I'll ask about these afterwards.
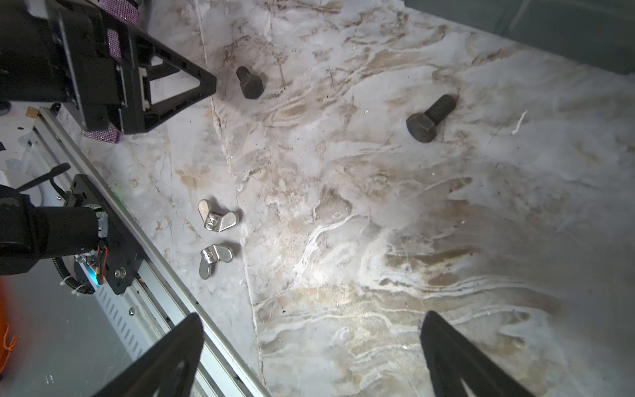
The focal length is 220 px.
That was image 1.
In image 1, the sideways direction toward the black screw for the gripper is right.
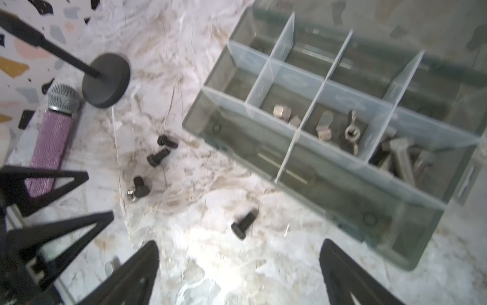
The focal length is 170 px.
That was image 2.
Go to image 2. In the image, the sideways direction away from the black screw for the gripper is right.
